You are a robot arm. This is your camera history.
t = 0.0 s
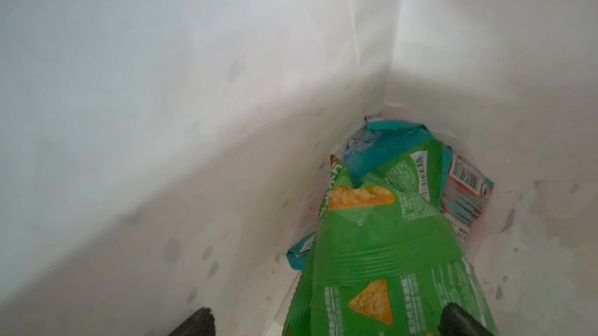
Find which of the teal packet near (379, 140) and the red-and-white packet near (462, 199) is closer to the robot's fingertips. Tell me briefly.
The nearer one: the teal packet.
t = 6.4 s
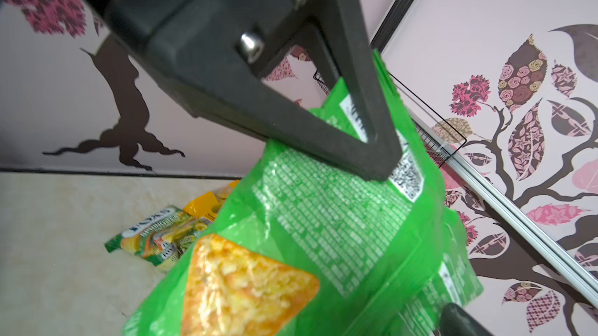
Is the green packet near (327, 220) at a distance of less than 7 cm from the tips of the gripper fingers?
Yes.
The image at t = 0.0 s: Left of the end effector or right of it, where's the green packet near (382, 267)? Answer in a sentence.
The answer is right.
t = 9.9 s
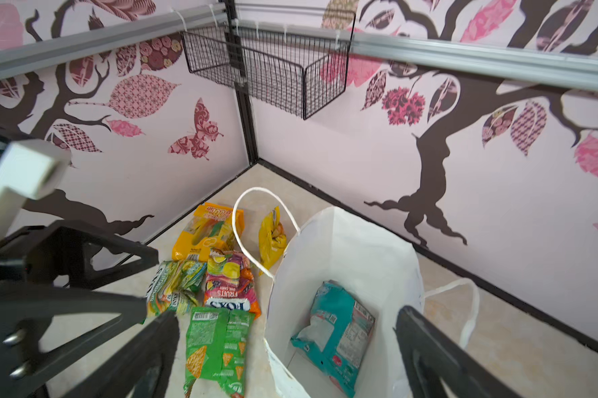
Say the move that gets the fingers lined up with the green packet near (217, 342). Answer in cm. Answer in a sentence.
12.4 cm to the left and 33.2 cm down should do it.
